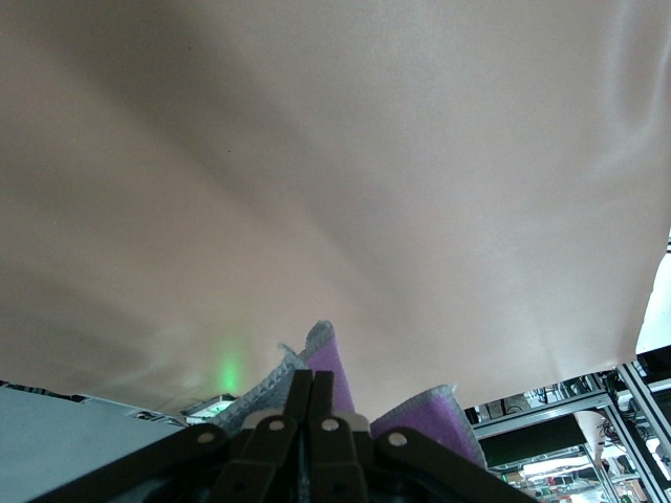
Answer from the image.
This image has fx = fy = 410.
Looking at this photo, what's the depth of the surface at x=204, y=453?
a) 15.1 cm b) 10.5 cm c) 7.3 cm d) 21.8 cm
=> b
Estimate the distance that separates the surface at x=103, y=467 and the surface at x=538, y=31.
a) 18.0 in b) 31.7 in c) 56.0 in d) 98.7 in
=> a
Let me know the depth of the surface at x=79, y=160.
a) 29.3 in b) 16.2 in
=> b
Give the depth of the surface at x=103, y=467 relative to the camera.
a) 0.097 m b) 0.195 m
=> a
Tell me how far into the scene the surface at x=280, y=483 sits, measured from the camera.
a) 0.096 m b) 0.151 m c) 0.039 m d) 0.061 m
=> a
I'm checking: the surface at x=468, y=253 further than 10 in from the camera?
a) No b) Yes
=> b
